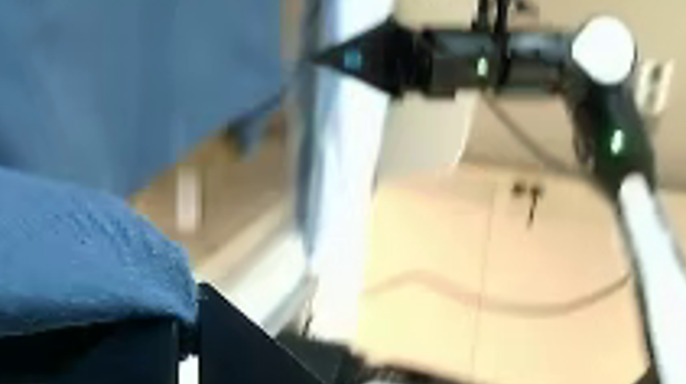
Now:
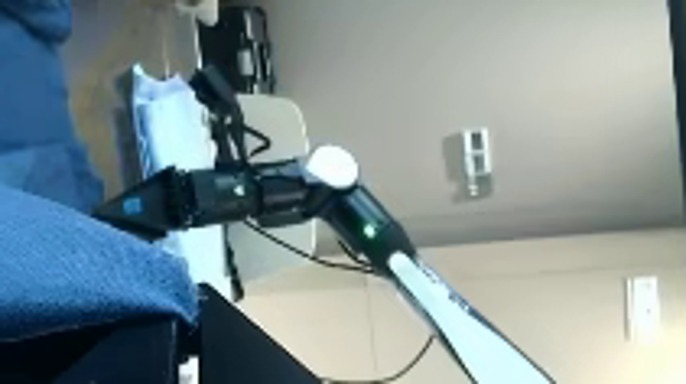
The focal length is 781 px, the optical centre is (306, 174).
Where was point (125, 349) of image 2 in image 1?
on the gripper
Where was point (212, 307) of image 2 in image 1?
on the gripper
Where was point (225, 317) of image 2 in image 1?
on the gripper
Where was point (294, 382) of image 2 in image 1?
on the gripper
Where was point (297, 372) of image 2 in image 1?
on the gripper
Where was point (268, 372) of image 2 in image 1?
on the gripper
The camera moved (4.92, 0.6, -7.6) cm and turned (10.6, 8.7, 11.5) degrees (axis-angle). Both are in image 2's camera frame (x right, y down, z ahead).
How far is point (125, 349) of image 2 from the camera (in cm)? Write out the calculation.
Same point in image 1: it moves with the camera, so can't triangulate
Estimated depth ≈ 12.4 cm
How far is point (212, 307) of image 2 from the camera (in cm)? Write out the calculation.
Same point in image 1: it moves with the camera, so can't triangulate
Estimated depth ≈ 14.5 cm
